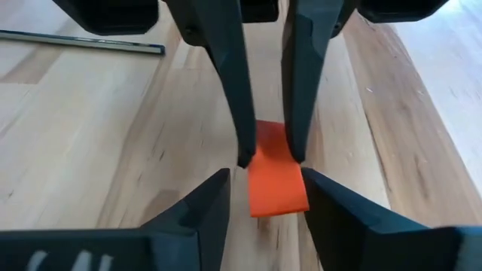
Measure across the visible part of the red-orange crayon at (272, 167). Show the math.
Actual span ≈ 1.9 cm
Edge pixels: (248, 170), (299, 165)
Span in pixels = √((299 - 248)² + (170 - 165)²) = 51 px
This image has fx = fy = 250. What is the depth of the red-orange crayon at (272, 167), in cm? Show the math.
Distance from the camera = focal length × actual span / span in pixels = 250 × 1.9 / 51 = 9.3 cm
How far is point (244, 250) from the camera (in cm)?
10.7
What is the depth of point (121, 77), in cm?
17.6
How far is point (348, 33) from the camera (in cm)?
19.8
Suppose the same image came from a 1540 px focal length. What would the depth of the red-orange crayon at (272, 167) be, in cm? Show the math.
Distance from the camera = focal length × actual span / span in pixels = 1540 × 1.9 / 51 = 57.4 cm
